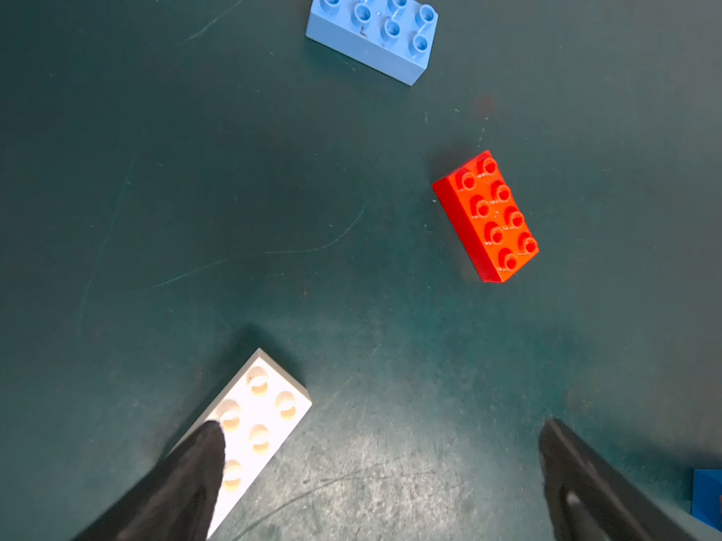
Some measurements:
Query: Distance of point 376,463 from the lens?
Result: 7.2 in
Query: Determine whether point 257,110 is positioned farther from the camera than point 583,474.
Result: Yes
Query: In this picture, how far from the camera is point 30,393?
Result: 5.7 in
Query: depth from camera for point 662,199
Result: 9.6 in
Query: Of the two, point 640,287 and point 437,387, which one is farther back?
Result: Point 640,287
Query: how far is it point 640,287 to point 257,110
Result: 10.7 in
